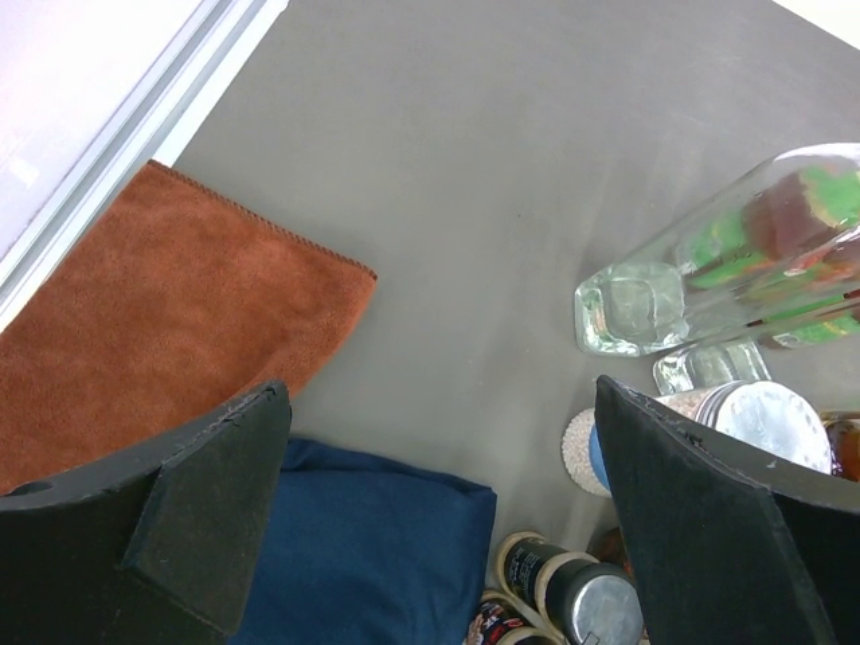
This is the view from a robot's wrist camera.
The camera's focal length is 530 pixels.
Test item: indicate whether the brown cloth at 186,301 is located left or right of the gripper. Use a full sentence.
To reach the brown cloth, the hand has to go left.

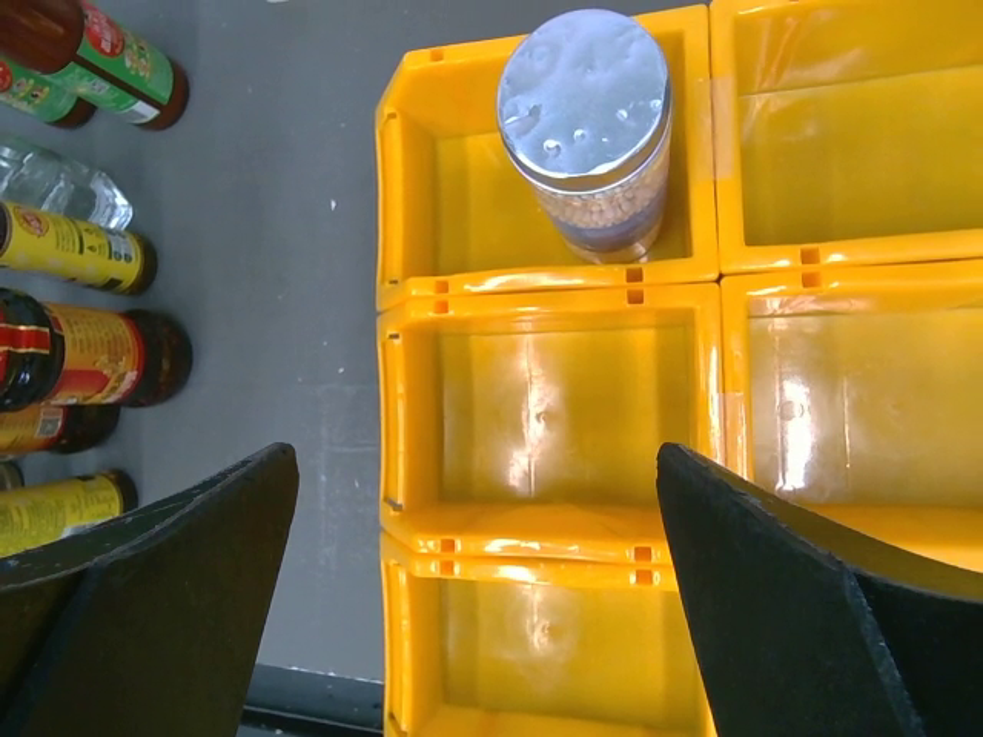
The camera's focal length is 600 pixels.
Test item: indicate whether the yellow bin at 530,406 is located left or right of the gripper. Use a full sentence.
To reach the yellow bin at 530,406, the hand has to go right.

